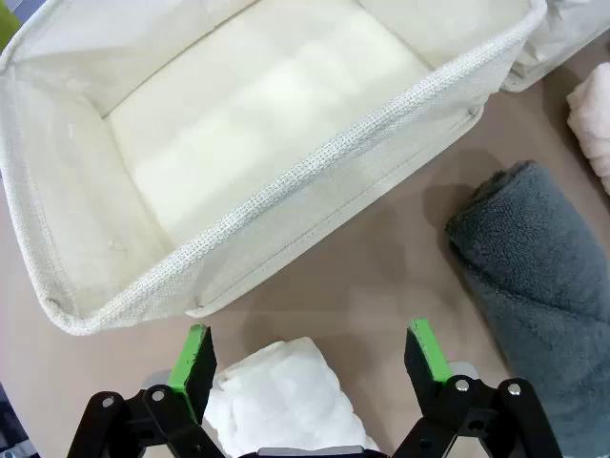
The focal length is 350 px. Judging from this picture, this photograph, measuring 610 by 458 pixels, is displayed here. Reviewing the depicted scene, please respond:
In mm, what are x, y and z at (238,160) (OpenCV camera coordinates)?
(-50, -56, 256)

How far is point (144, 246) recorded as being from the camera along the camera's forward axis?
0.743ft

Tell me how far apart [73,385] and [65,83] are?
274 mm

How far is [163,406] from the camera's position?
0.084 m

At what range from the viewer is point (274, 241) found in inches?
7.61

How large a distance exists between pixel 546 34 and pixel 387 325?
0.236m

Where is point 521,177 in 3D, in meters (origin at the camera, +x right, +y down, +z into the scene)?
(0.121, -0.031, 0.164)

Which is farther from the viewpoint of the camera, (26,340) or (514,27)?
(26,340)

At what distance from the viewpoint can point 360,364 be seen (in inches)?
9.21

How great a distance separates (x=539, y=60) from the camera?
0.196 meters

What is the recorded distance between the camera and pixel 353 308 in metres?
0.239

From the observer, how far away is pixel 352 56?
254 millimetres

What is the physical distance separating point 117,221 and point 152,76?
15.4 cm

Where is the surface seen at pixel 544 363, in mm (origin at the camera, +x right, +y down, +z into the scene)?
(143, 76, 160)

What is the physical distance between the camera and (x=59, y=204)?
16.1 centimetres

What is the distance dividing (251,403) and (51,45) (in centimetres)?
27.1

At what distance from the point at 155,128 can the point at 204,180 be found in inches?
2.84

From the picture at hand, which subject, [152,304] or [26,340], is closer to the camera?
[152,304]

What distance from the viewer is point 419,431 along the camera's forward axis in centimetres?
7.7

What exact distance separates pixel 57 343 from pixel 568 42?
1.738 feet

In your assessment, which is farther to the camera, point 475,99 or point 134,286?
point 475,99

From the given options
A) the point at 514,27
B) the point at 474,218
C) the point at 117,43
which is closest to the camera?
the point at 514,27

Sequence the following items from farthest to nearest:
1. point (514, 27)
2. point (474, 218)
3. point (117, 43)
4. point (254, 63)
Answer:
1. point (254, 63)
2. point (117, 43)
3. point (474, 218)
4. point (514, 27)
